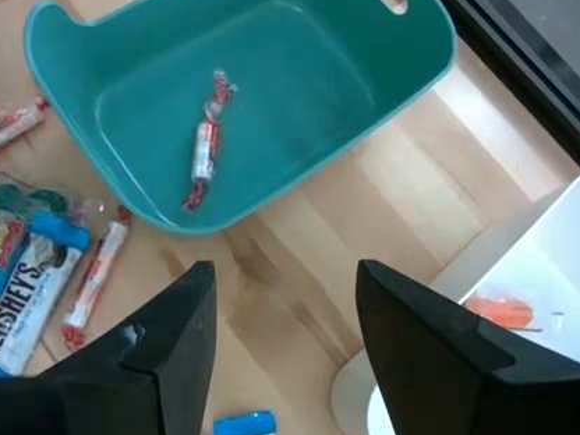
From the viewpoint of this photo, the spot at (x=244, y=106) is 30 cm away.
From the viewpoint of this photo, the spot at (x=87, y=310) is 24 cm away.
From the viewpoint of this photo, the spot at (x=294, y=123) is 30 cm away.
